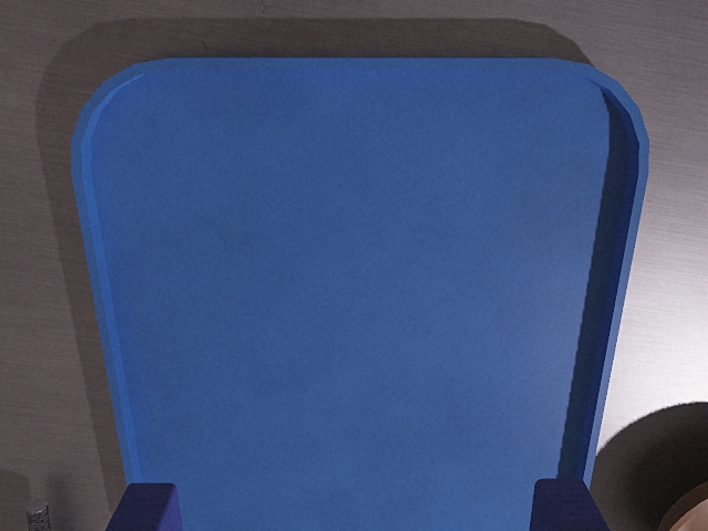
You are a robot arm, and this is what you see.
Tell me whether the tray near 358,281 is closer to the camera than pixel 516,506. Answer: Yes.
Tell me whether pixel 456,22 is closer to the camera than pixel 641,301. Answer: Yes.
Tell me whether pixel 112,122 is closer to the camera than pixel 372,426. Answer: Yes.
